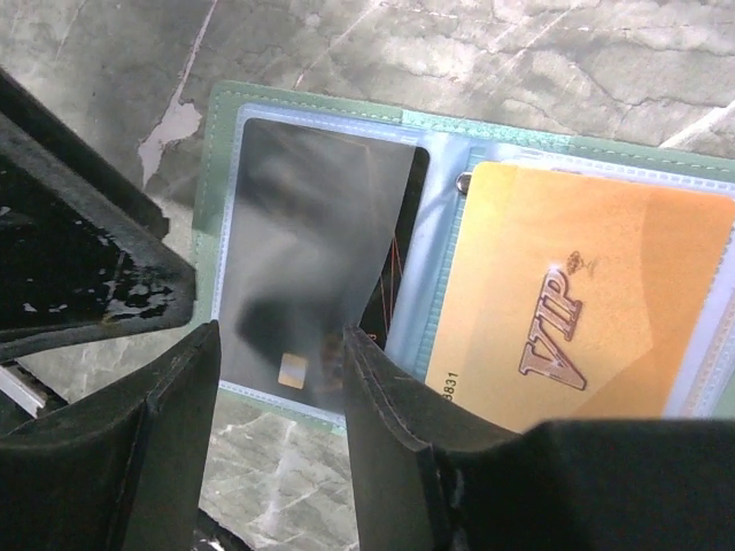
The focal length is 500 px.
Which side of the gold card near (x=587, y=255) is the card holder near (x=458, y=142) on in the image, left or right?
Left

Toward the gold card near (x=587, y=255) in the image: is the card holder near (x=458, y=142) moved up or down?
Down

